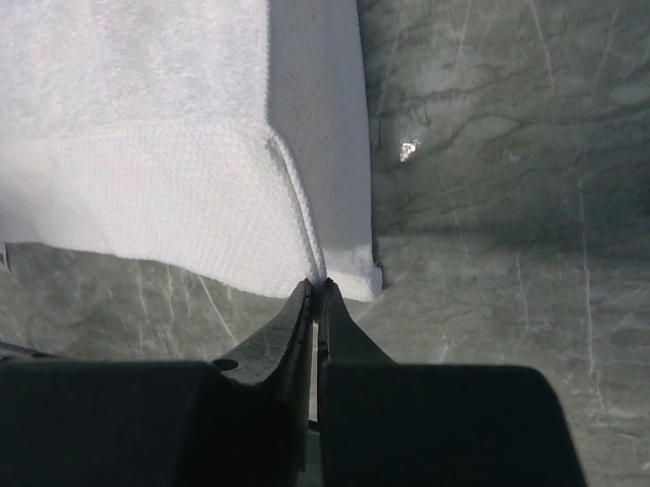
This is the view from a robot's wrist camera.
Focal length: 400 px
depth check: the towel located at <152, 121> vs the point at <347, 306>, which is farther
the point at <347, 306>

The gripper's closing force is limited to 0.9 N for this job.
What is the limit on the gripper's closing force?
The closing force is limited to 0.9 N.

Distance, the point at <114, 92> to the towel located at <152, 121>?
approx. 1.0 inches

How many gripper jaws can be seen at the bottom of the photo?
There are two gripper jaws.

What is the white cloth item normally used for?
Drying or wiping things

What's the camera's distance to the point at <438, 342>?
approx. 7.7 inches

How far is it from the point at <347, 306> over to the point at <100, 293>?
approx. 8.9 inches

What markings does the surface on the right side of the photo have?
Marble-like veins and pale streaks

